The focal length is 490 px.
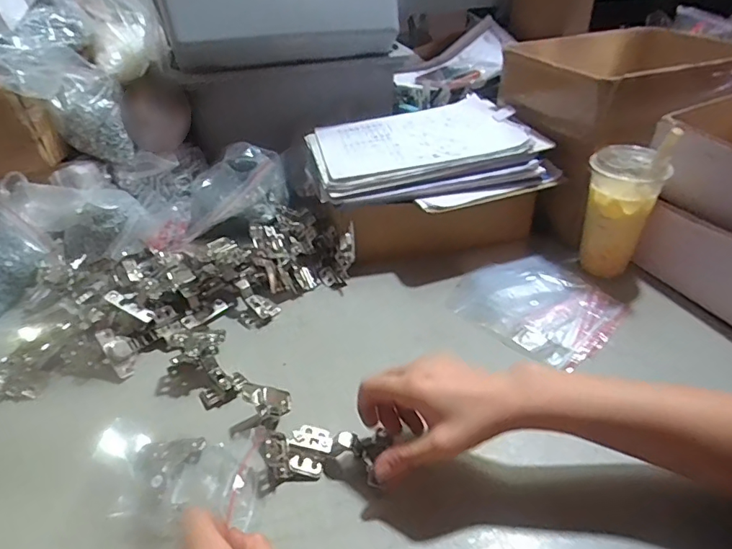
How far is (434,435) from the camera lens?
393 mm

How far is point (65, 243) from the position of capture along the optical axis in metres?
0.694

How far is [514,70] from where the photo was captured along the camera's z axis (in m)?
0.755

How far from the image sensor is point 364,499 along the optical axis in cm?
42.5

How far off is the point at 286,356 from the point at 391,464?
0.212m

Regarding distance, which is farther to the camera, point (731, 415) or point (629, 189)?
point (629, 189)

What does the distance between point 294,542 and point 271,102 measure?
0.692m

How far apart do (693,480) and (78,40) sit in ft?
3.106

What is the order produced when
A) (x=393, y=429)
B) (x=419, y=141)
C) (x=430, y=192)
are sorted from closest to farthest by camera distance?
(x=393, y=429), (x=430, y=192), (x=419, y=141)

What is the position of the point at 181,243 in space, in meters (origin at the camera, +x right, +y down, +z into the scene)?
(-0.285, -0.047, 0.764)

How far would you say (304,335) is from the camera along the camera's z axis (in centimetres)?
59.4

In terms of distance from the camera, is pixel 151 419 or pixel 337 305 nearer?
pixel 151 419

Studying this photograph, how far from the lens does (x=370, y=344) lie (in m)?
0.577

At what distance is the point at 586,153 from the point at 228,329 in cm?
55.4

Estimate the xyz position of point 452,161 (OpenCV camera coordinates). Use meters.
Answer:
(0.119, -0.154, 0.677)

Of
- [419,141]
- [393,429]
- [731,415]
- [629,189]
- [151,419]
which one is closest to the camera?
[731,415]

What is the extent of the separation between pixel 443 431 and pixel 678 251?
0.459m

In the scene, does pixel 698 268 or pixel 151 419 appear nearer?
pixel 151 419

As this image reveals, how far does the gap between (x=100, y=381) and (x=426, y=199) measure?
448mm

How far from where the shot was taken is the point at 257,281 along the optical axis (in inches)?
26.95

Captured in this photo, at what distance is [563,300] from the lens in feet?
2.050

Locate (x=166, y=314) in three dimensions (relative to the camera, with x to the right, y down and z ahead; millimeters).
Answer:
(-242, 49, 601)

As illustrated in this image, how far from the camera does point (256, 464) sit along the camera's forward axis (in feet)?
1.504
